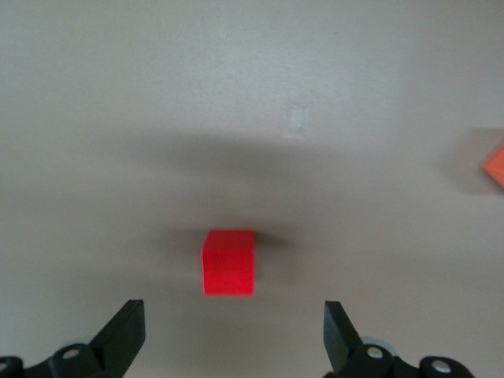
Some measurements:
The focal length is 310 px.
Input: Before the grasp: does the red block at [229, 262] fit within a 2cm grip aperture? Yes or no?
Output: no
